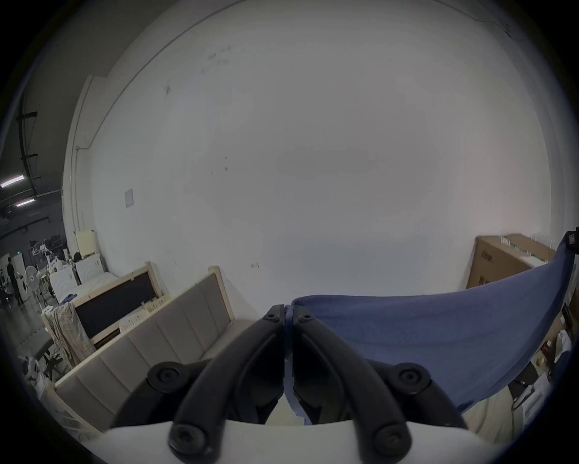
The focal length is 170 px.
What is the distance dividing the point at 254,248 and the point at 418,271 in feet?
2.842

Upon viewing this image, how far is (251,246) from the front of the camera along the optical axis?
2.978ft

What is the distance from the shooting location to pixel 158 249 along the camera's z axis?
118.1 centimetres

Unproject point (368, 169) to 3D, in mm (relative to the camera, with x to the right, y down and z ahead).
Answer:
(343, -276, 665)

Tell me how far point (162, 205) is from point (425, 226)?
1.650 m

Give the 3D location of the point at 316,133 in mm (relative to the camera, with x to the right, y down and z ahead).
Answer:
(121, -446, 688)

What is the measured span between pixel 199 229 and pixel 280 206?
22.24 inches

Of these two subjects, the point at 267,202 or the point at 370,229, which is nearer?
the point at 370,229

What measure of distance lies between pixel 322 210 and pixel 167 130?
124.5 centimetres

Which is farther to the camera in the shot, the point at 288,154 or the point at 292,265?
the point at 292,265

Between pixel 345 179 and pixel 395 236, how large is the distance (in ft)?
1.144

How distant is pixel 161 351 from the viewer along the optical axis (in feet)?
1.611

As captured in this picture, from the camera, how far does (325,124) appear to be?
667mm

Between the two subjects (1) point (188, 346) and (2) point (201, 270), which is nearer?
(1) point (188, 346)

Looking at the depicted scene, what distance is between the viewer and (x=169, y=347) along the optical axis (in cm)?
53.8

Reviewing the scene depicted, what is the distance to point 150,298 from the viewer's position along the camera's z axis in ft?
3.824

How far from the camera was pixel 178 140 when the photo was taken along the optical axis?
35.31 inches

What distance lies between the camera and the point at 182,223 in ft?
3.354

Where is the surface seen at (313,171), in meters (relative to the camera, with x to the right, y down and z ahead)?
(0.105, -0.276, 0.734)

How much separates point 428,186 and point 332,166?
0.467 m

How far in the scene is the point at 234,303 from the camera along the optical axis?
104.6cm
